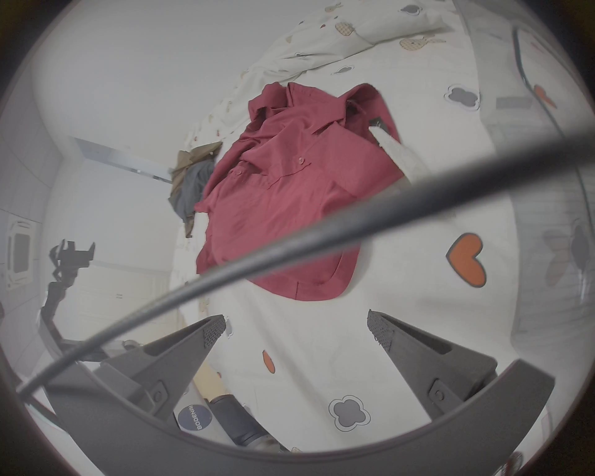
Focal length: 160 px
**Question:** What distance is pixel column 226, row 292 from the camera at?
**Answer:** I'd say 0.331m.

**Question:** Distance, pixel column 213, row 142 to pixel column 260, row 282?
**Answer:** The distance is about 0.999m.

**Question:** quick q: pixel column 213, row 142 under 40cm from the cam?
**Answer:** nope

